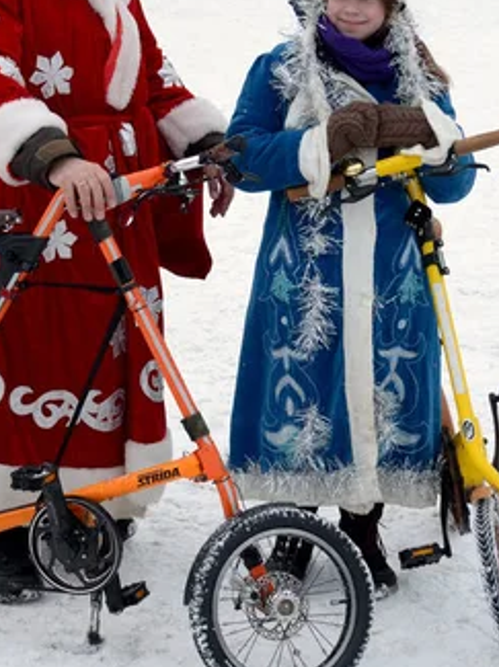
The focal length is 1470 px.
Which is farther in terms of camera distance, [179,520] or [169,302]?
[169,302]

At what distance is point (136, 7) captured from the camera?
2.85 m

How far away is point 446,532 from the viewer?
9.02ft

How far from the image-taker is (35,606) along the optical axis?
2794 mm

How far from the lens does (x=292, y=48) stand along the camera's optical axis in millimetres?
2599

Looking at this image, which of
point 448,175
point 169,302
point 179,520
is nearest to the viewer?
point 448,175

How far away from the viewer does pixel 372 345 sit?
2612 millimetres

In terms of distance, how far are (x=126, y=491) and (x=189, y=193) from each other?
0.52m

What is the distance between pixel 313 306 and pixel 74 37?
0.65 metres

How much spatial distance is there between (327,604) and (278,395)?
0.40 m

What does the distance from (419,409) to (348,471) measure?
17cm

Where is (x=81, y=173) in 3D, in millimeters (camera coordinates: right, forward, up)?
(-265, 2296, 252)

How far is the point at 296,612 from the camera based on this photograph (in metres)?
2.45

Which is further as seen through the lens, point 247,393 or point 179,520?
point 179,520

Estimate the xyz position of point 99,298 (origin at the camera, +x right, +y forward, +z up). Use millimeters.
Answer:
(-275, 2686, 64)

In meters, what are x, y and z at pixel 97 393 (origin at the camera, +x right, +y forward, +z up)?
(-0.28, 2.72, -0.11)

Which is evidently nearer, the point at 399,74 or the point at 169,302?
the point at 399,74

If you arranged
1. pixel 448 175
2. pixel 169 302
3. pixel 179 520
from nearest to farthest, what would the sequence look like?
pixel 448 175 < pixel 179 520 < pixel 169 302

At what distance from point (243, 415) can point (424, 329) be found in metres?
0.37

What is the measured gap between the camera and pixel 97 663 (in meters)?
2.58

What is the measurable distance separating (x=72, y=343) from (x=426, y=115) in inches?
29.7

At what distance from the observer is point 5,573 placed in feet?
9.00

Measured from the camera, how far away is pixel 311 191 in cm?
250
